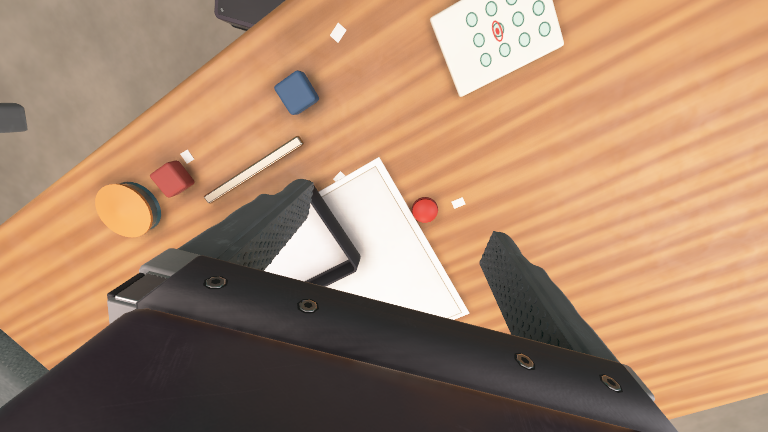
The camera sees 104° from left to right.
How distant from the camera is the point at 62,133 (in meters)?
1.319

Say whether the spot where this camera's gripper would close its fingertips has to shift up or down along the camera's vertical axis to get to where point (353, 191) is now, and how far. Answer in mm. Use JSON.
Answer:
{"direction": "up", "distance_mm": 49}

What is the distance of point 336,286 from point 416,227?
0.207 meters

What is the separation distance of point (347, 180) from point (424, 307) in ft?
0.984

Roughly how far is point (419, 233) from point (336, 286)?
0.670 ft

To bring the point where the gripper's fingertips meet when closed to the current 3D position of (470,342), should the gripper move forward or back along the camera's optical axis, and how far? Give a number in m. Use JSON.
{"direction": "back", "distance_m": 0.116}

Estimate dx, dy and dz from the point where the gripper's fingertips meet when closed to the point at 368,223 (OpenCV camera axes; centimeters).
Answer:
(-3.8, 0.9, 37.4)

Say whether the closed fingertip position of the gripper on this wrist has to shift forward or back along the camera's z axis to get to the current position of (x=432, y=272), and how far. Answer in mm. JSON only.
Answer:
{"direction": "forward", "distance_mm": 399}

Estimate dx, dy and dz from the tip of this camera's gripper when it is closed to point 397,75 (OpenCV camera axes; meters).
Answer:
(0.012, -0.224, 0.285)

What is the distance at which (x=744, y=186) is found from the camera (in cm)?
49.0

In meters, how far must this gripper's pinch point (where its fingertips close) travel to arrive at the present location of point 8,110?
0.365

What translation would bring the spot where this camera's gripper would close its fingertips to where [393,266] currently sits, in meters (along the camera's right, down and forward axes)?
(0.009, 0.093, 0.401)

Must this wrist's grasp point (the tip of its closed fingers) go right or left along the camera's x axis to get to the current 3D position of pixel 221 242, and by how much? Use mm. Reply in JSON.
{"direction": "left", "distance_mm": 62}

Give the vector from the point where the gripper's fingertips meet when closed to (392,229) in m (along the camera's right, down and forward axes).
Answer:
(0.006, 0.020, 0.374)

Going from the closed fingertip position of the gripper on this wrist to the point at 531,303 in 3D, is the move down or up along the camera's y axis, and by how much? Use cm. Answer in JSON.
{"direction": "down", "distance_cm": 3.1}

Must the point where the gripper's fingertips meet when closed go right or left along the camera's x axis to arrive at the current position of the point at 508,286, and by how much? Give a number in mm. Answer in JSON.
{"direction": "right", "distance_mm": 51}

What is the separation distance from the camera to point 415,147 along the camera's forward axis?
506mm

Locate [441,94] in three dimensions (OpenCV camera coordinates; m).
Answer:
(0.091, -0.191, 0.475)

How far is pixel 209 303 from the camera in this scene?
6.0cm

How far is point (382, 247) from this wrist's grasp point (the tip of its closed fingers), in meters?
0.392
